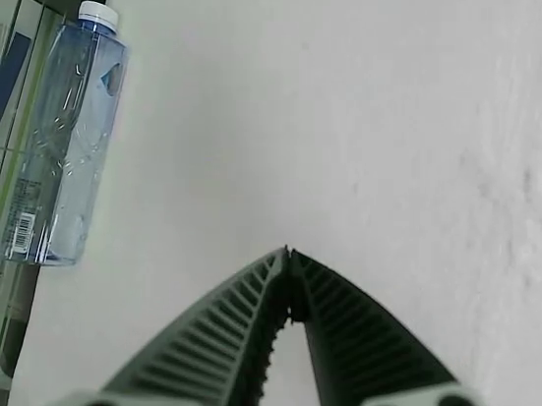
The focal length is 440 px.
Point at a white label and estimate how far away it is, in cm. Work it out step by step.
Location: (23, 235)
Edges: (20, 251), (26, 214)
Size in pixels = sqrt((26 - 20)^2 + (251 - 214)^2) = 37 px
Real size: about 3.1 cm
Distance = focal length * real size / size in pixels = 440 * 3.1 / 37 = 36.9 cm
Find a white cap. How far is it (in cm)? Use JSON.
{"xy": [96, 12], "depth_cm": 39.6}
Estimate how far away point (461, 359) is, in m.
0.292
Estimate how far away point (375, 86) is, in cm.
33.8
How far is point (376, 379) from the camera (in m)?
0.084
